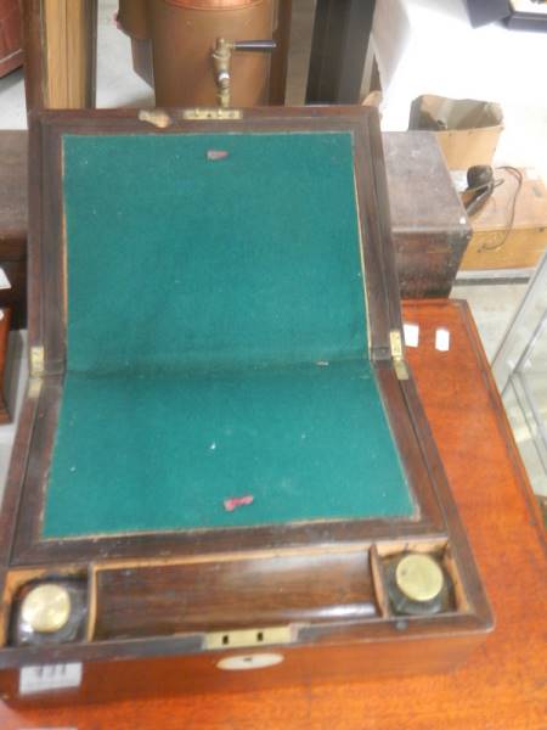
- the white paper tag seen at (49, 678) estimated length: 1.4 inches
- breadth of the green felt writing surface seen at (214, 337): 8.2 inches
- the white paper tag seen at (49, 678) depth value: 23.2 inches
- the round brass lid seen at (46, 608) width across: 1.2 inches
